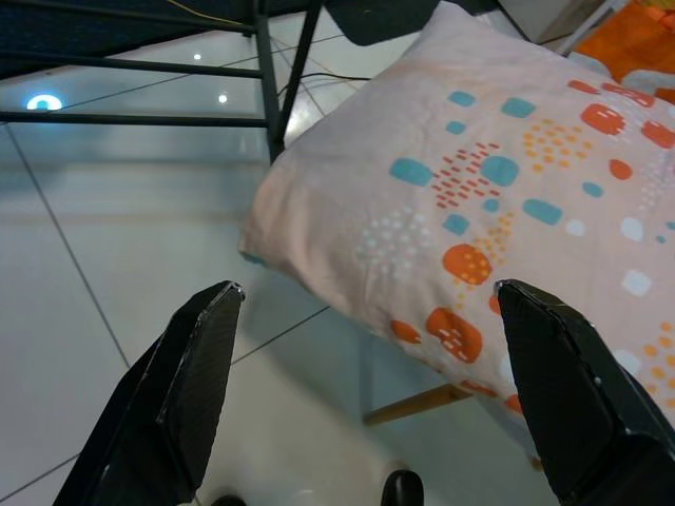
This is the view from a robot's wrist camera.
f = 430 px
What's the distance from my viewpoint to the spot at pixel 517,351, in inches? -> 4.1
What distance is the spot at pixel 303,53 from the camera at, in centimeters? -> 63.1
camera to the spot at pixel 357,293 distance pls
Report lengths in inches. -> 15.5
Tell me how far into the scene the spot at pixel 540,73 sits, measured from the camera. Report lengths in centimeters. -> 45.1
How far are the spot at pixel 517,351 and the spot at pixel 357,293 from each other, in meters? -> 0.292
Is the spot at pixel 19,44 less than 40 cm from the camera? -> No
